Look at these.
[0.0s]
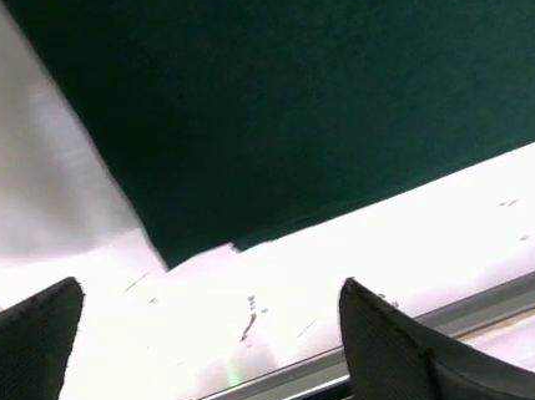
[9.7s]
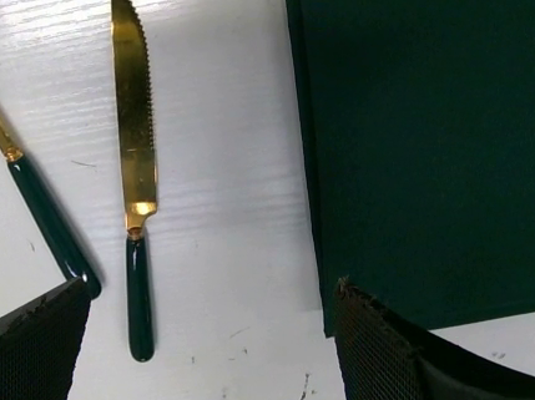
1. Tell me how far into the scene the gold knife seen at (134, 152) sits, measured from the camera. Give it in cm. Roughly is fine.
Maybe 23 centimetres.
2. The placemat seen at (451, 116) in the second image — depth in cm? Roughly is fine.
Looks like 23 centimetres.
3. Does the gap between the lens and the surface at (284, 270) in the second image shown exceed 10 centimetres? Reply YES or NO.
YES.
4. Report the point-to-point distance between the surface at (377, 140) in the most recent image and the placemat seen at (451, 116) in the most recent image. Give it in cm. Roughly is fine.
Best guess: 3 centimetres.
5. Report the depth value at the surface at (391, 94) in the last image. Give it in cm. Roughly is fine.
Roughly 22 centimetres from the viewpoint.
